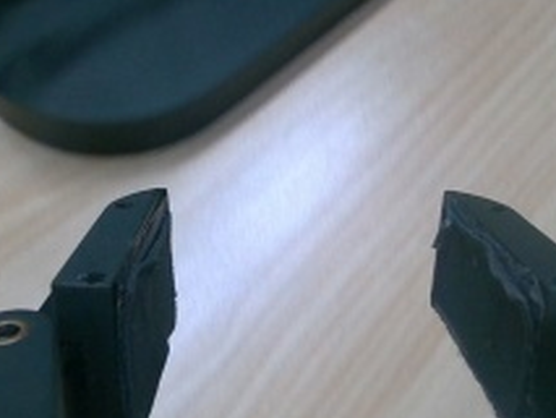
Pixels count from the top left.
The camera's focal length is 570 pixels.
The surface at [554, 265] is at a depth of 8.4 centimetres.
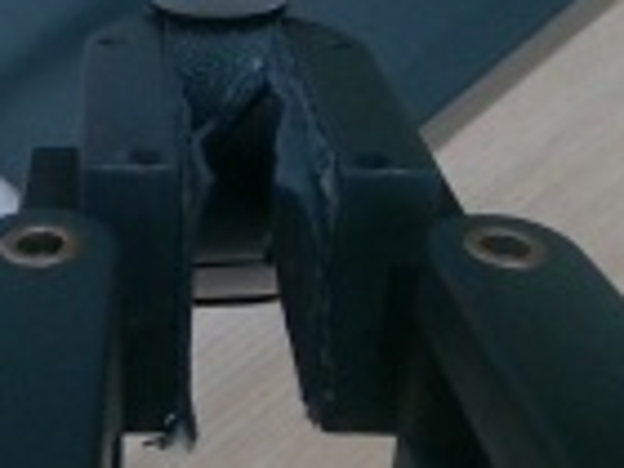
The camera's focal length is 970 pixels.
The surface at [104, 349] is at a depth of 6.6 centimetres.
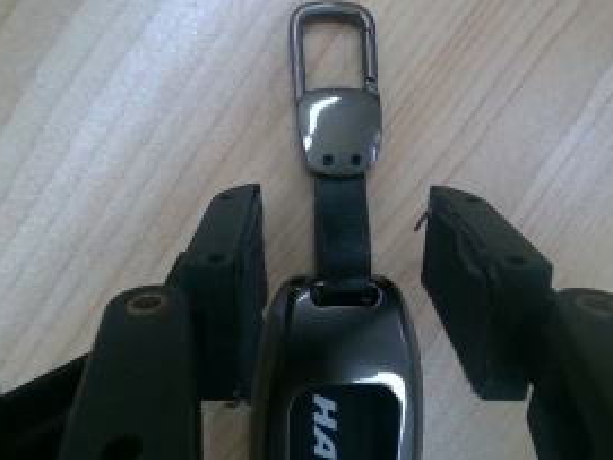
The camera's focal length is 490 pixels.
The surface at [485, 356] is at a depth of 7.9 centimetres.
